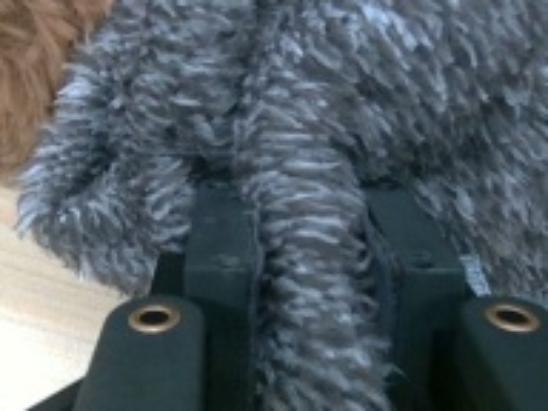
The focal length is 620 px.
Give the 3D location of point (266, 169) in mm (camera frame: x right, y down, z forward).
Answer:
(-1, -5, 90)

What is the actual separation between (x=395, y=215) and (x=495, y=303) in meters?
0.019

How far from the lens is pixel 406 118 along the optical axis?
0.090 m

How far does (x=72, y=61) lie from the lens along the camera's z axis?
0.090m

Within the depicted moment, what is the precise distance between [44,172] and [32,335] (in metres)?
0.072

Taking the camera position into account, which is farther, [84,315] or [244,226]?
[84,315]

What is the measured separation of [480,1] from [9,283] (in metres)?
0.124

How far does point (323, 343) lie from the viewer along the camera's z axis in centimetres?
7.9

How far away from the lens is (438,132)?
93 mm

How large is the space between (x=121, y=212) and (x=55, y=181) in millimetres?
11

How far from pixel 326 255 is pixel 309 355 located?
0.013 metres

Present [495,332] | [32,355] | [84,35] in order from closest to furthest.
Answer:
[495,332]
[84,35]
[32,355]

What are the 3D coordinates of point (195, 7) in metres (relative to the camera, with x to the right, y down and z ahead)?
(-0.011, -0.028, 0.085)

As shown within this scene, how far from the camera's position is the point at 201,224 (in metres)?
0.084

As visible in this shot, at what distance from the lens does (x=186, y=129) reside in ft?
0.298

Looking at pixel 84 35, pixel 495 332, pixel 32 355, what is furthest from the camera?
pixel 32 355

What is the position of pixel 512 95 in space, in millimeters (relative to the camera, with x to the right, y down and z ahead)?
(35, -16, 93)

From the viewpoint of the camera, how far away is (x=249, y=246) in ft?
0.261

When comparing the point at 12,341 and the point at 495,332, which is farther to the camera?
the point at 12,341

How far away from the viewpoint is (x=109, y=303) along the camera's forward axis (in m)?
0.150

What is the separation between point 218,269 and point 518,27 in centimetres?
5.4

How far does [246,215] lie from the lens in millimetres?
87

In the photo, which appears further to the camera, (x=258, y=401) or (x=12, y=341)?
(x=12, y=341)
